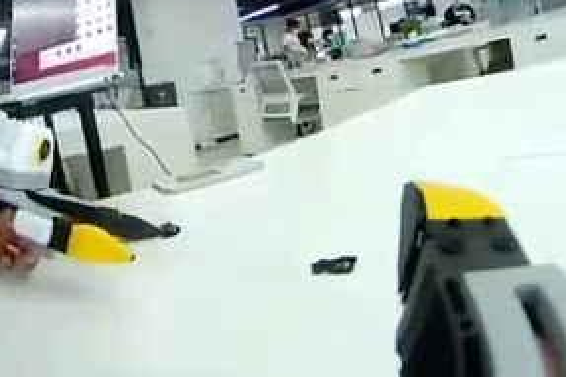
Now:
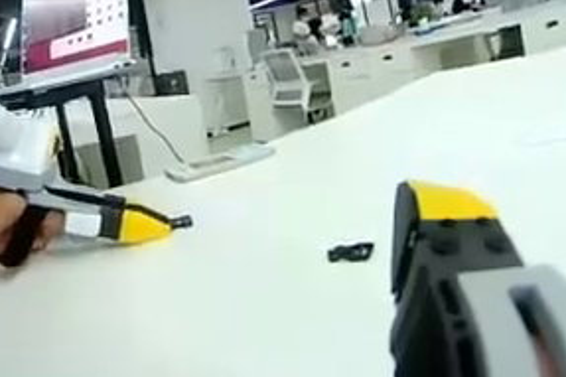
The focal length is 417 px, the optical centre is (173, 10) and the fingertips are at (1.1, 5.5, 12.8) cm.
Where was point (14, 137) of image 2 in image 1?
[0, 131]
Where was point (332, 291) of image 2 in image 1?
[318, 302]
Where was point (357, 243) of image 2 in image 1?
[341, 256]
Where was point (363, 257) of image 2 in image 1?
[346, 270]
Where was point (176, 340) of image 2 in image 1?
[166, 350]
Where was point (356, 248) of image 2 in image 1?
[339, 261]
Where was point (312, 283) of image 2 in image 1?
[299, 295]
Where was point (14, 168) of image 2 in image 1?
[1, 165]
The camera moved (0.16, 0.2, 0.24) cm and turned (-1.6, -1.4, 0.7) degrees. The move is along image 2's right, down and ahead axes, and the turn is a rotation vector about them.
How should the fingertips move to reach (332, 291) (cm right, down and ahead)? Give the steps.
Same point in image 1: (318, 302)
Lens distortion: too large to triangulate
Depth ≈ 19.6 cm
Right of the camera ≈ 9.6 cm
Down from the camera ≈ 17.0 cm
From the fingertips = (right, down, depth) − fingertips = (9.6, 17.0, 19.6) − (1.1, 5.5, 12.8) = (8.5, 11.5, 6.8) cm
Between the fingers? no
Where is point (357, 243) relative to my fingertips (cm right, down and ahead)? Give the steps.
Same point in image 1: (341, 256)
Lens distortion: too large to triangulate
Depth ≈ 23.4 cm
Right of the camera ≈ 12.7 cm
Down from the camera ≈ 16.1 cm
From the fingertips = (right, down, depth) − fingertips = (12.7, 16.1, 23.4) − (1.1, 5.5, 12.8) = (11.6, 10.6, 10.6) cm
Between the fingers? no
